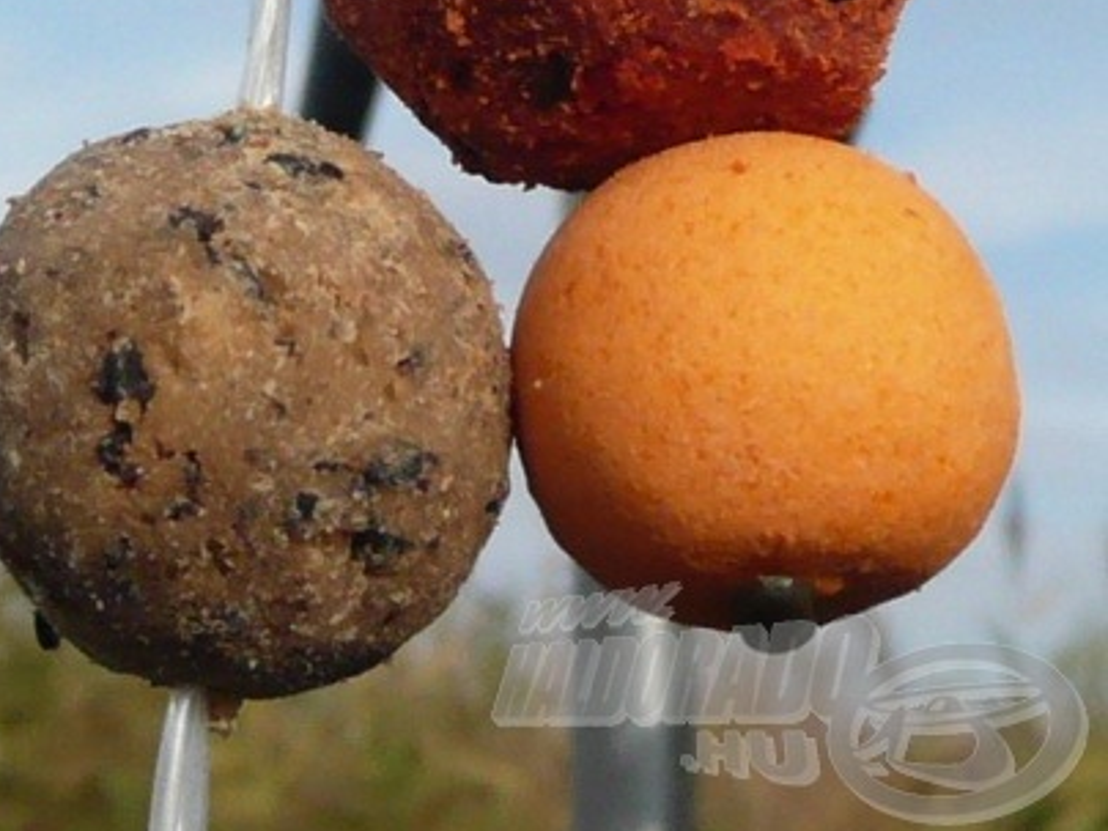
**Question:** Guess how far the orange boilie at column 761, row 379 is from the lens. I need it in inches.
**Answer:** Depth: 5.5 in.

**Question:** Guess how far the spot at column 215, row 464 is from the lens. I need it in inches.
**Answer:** Depth: 5.3 in.

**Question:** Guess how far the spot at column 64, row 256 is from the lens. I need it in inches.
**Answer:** Depth: 5.5 in.

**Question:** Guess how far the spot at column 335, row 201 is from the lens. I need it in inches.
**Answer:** Depth: 5.5 in.

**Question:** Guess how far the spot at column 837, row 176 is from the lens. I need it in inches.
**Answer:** Depth: 5.7 in.

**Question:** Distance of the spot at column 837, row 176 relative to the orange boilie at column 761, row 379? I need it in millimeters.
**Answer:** Somewhere around 8 mm.

